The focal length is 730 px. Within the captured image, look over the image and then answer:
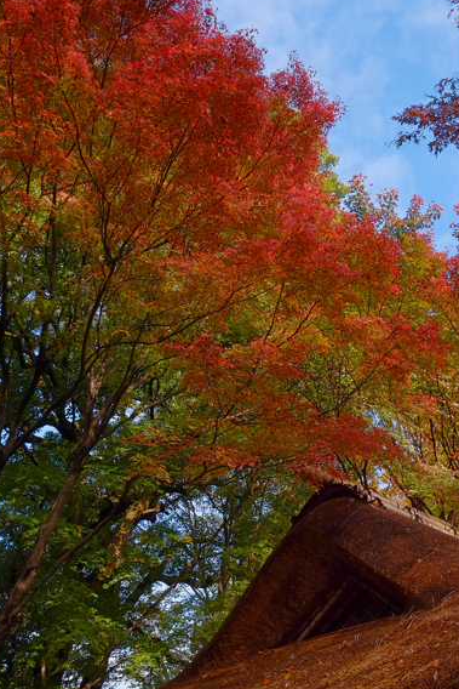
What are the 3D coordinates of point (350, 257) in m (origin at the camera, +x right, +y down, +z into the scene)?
(1.49, -1.06, 8.93)

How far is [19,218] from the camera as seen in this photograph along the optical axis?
7069 mm

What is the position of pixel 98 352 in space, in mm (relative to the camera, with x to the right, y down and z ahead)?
(-1241, 76, 7208)

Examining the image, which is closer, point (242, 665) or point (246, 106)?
point (242, 665)

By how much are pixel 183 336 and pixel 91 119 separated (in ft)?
7.27

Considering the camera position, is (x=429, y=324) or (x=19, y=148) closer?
(x=19, y=148)

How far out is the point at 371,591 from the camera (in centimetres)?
490

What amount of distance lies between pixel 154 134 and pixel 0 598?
7.33 m

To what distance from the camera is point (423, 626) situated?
138 inches

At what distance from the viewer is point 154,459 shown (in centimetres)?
806

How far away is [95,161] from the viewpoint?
6.73 m

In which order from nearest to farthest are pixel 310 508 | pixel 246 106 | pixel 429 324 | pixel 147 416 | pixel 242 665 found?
1. pixel 242 665
2. pixel 310 508
3. pixel 246 106
4. pixel 429 324
5. pixel 147 416

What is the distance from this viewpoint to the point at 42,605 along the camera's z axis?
8686 millimetres

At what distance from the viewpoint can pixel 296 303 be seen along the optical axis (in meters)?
8.19

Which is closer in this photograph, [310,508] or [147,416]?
[310,508]

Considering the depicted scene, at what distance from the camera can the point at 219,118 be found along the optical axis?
275 inches

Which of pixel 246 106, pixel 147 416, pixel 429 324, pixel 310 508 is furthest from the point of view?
pixel 147 416

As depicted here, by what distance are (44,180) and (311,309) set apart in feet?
10.0

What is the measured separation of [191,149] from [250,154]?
1255mm

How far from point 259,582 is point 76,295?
3.58 m

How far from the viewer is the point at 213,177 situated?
22.9 feet

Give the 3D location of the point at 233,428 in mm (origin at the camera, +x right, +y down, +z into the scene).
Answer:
(47, 886, 7762)

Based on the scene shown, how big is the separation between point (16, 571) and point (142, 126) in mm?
6271
